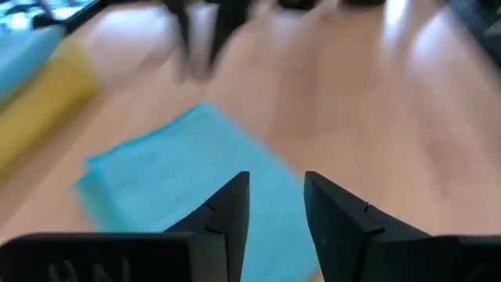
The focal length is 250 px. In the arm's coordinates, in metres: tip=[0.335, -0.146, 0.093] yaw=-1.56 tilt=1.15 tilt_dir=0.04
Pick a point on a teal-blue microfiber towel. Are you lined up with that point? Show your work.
Teal-blue microfiber towel: pixel (149, 181)
Where the gripper would land if it went straight down: (278, 269)
Error right in the image ≈ -0.119 m
Error up in the image ≈ 0.085 m
Image right, in the arm's axes = (cos(yaw), sin(yaw)) = (cos(-1.56), sin(-1.56)) = (0.011, -1.000)
Image up, in the arm's axes = (-sin(yaw), cos(yaw)) = (1.000, 0.011)
Move = error right × image right + error up × image up = -0.119 × (0.011, -1.000) + 0.085 × (1.000, 0.011) = (0.084, 0.120) m
New position = tip + move = (0.335, -0.146) + (0.084, 0.120) = (0.419, -0.026) m
Length of the move = √(0.084² + 0.120²) = 0.146 m
Lined up (within 0.02 m)? 0.146 ≥ 0.02, so no
